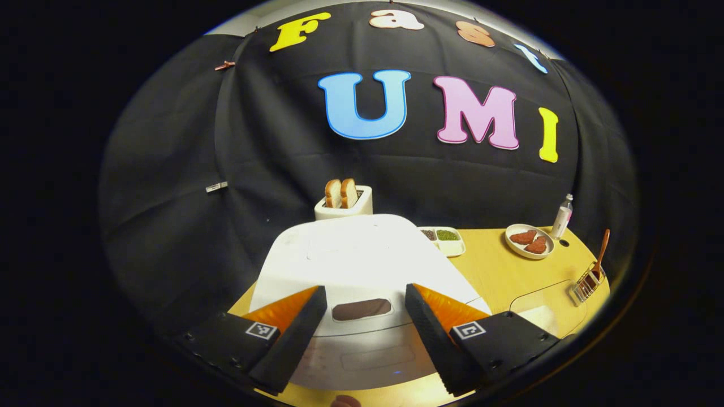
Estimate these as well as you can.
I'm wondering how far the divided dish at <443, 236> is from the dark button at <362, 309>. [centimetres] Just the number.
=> 47.9
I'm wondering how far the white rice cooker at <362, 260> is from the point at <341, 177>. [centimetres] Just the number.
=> 47.6
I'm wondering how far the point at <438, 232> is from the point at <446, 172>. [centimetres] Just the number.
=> 23.6
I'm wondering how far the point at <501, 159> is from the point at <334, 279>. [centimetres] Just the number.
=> 66.4
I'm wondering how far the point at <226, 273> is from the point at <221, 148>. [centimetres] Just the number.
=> 64.3
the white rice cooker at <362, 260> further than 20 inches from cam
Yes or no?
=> No.
